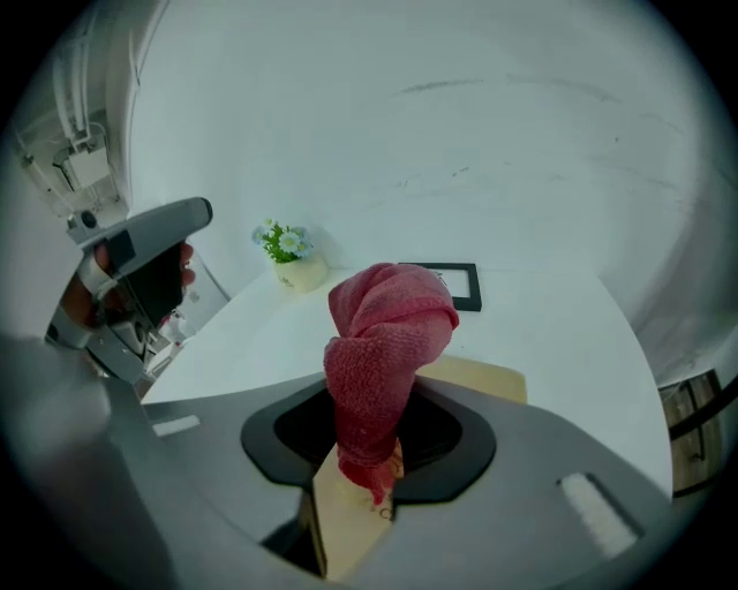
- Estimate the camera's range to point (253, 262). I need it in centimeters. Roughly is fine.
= 56
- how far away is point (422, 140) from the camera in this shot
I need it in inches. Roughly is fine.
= 8
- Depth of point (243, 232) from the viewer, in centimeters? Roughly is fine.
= 48
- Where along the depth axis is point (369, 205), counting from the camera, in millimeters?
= 299
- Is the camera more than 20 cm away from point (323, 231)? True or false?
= true
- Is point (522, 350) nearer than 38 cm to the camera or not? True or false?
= true
